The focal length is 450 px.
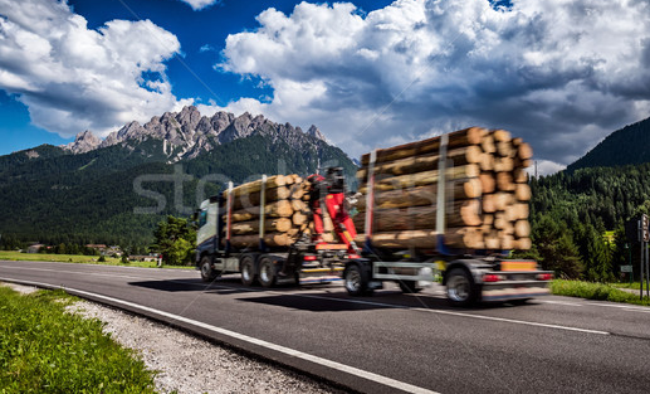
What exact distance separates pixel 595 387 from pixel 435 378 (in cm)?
133

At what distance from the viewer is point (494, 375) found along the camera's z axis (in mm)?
4294

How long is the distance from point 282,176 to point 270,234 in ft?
6.46

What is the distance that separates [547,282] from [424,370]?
658 centimetres

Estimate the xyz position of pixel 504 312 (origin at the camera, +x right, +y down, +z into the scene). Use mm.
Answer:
(3340, 2155, 8472)

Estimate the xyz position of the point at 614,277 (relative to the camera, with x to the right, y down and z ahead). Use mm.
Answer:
(51274, 14295, 81511)

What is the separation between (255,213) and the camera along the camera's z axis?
15324 millimetres

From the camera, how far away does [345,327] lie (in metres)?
6.85

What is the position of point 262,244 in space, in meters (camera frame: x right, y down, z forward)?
(-2.13, 1.62, 14.98)

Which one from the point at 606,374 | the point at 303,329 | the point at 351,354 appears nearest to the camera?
the point at 606,374

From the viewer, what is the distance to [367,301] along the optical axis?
33.4 feet

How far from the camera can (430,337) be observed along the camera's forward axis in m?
6.05

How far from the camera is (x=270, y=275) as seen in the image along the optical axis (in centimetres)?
1399

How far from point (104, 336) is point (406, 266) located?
260 inches

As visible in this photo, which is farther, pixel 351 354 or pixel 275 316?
pixel 275 316

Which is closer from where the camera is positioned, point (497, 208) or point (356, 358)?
point (356, 358)

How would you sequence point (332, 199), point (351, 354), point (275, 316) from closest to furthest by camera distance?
point (351, 354)
point (275, 316)
point (332, 199)

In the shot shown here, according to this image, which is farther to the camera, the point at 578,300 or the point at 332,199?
the point at 332,199

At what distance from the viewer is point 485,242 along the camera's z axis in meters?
9.69

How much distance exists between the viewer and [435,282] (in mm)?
10010

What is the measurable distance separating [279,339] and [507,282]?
17.1ft

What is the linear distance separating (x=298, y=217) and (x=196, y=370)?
32.9 ft

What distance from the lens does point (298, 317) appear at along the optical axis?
787 cm
